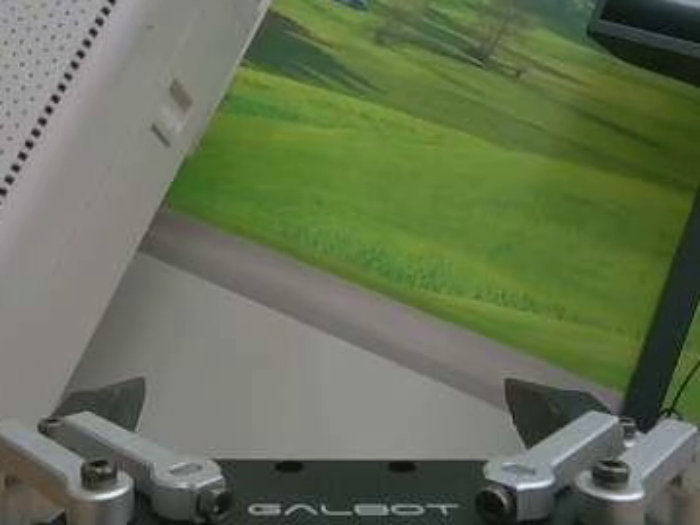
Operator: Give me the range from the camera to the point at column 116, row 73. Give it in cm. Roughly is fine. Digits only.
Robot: 80
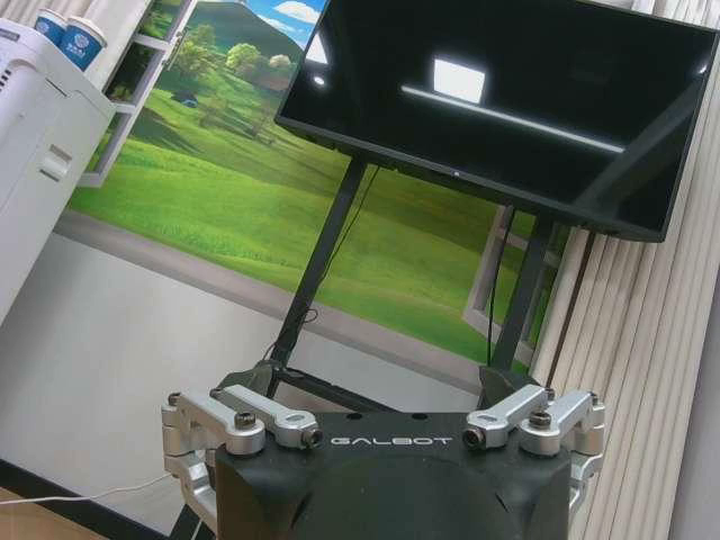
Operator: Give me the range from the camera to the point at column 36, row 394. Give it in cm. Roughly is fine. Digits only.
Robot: 124
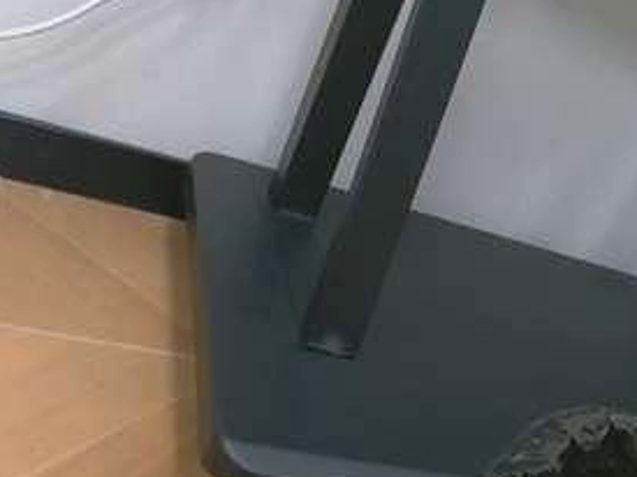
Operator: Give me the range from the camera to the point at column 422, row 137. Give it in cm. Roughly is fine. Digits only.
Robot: 60
